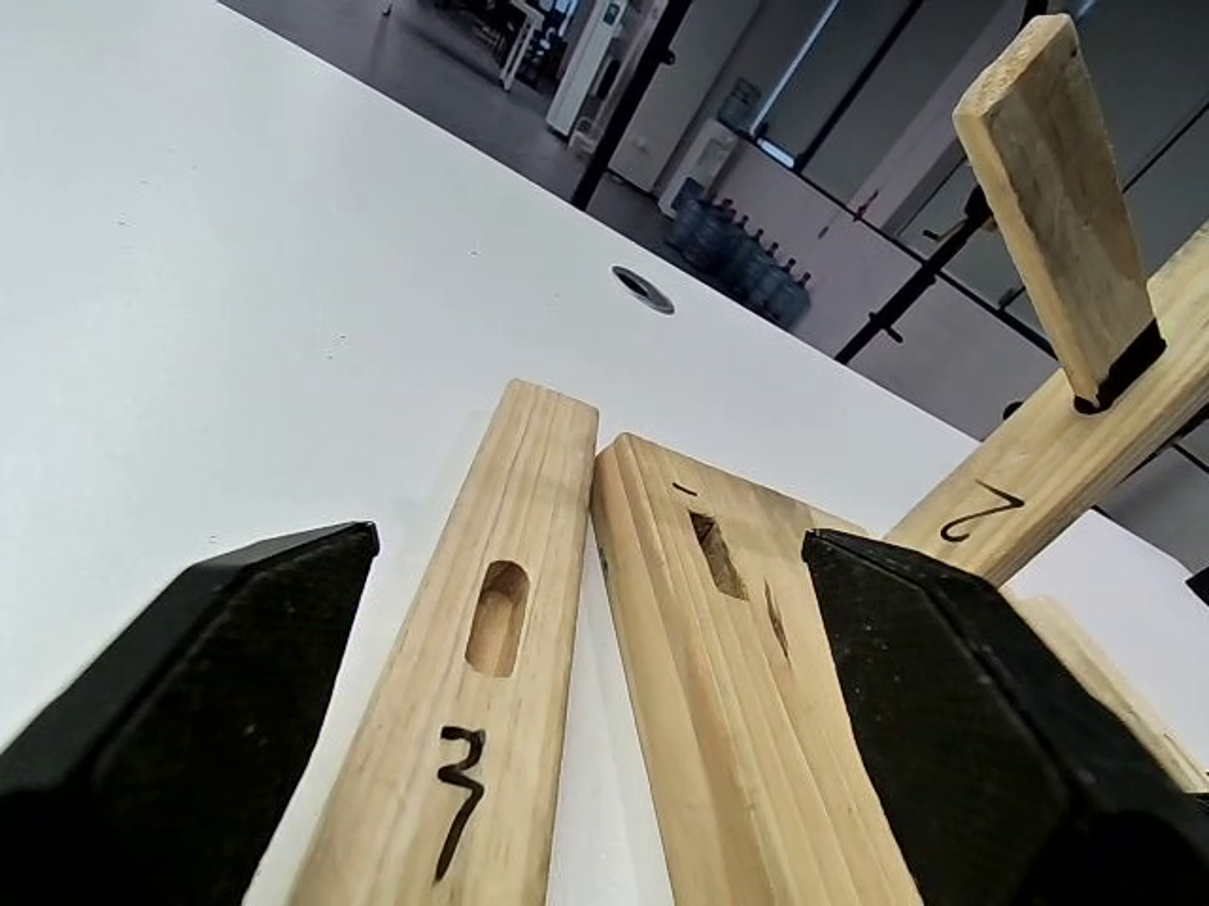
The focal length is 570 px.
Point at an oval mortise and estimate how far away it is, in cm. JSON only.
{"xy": [493, 642], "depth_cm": 12.5}
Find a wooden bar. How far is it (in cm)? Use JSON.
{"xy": [439, 816], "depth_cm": 9.2}
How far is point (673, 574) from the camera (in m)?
0.16
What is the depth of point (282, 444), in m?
0.15
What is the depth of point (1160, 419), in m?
0.18
